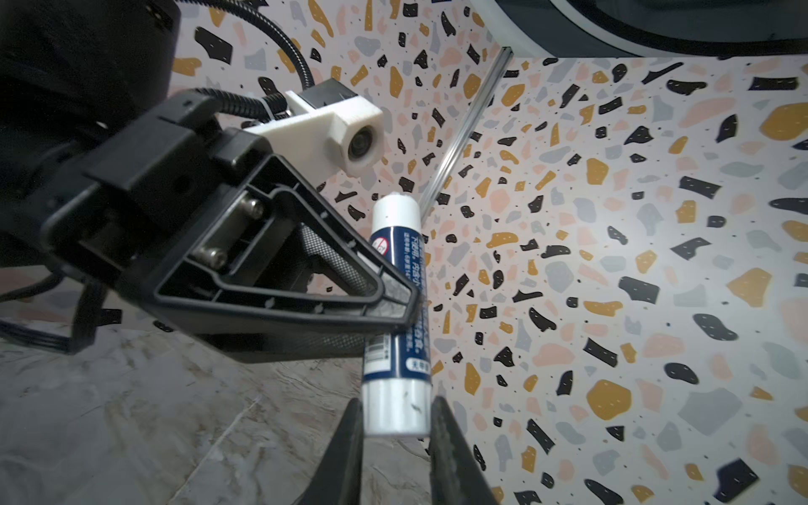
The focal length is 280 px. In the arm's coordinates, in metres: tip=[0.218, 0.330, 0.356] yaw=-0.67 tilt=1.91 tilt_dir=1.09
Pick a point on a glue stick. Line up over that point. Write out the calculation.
Glue stick: at (396, 384)
Going straight down, the gripper lands at: (394, 412)
Offset right in the image: about -0.004 m
Offset up in the image: about -0.003 m
Image right, in the arm's axes = (cos(yaw), sin(yaw)) = (cos(-0.67), sin(-0.67)) = (0.784, -0.621)
Image up, in the arm's axes = (-sin(yaw), cos(yaw)) = (0.621, 0.784)
Move = offset right * image right + offset up * image up = -0.004 * (0.784, -0.621) + (-0.003) * (0.621, 0.784) = (-0.005, 0.000) m
Target = tip + move = (0.218, 0.330) + (-0.005, 0.000) = (0.213, 0.330) m
Distance to move = sqrt((-0.005)^2 + 0.000^2) = 0.005 m
Lined up before the move (within 0.02 m)? 0.005 < 0.02, so yes
